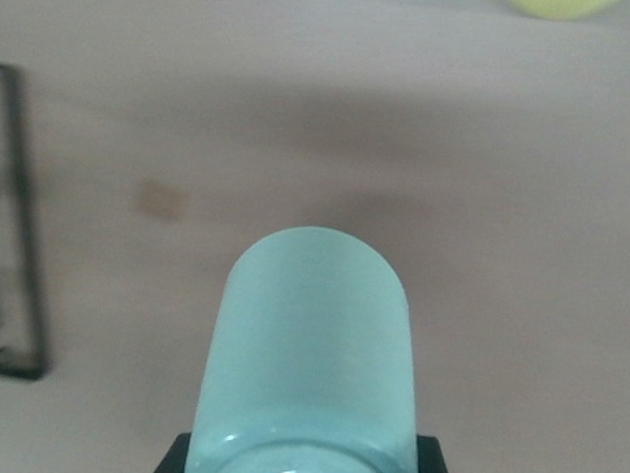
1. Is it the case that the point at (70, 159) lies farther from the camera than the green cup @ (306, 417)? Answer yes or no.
Yes.
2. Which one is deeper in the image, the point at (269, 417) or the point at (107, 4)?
The point at (107, 4) is deeper.
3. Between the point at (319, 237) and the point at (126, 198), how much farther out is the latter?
17.3 cm more distance.
